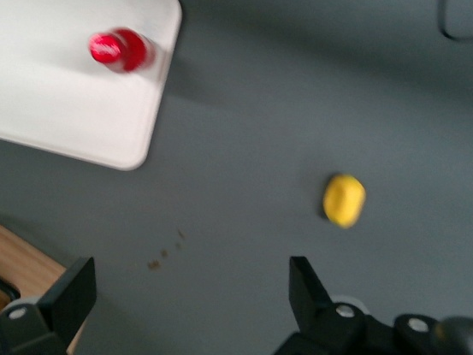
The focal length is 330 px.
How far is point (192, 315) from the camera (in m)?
0.589
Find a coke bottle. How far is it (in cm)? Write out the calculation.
Position in the image: (115, 49)
Endpoints: (121, 27), (121, 72)
Size in the image = 72 - 27 = 45 px
Physical size ≈ 4.6 cm
Distance = focal length * physical size / size in the image = 330 * 4.6 / 45 = 33.7 cm
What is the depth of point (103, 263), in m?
0.551
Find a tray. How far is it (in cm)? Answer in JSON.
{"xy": [8, 89], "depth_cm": 46.6}
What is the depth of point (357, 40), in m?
0.489
